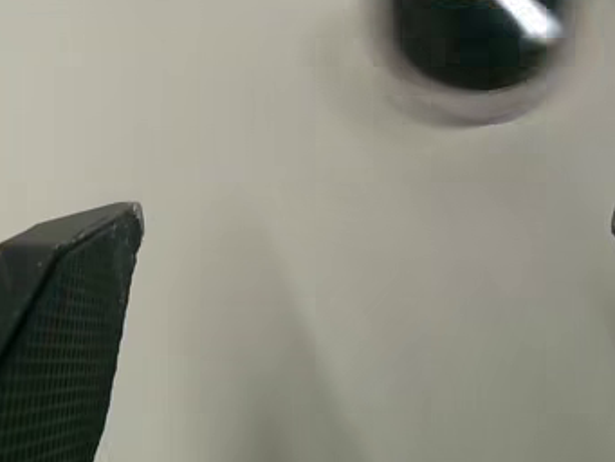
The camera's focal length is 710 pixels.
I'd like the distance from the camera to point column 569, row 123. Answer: 174 millimeters
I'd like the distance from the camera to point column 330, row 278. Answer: 158 millimeters
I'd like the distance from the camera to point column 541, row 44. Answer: 155 millimeters
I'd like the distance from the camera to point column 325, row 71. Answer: 189 millimeters
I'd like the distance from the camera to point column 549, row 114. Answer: 176 millimeters
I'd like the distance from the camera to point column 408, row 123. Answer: 179 millimeters
